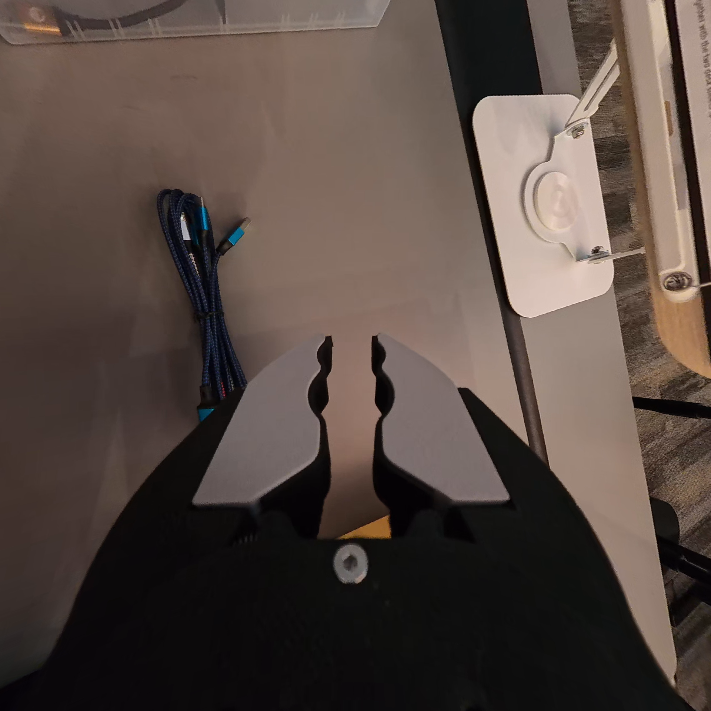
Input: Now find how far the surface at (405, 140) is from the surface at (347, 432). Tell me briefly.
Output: Estimated: 270 mm.
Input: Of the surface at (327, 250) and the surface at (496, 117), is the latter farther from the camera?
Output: yes
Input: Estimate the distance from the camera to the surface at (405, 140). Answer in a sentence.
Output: It's 274 mm away.
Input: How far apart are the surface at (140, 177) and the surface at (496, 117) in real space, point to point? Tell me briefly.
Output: Close to 328 mm.
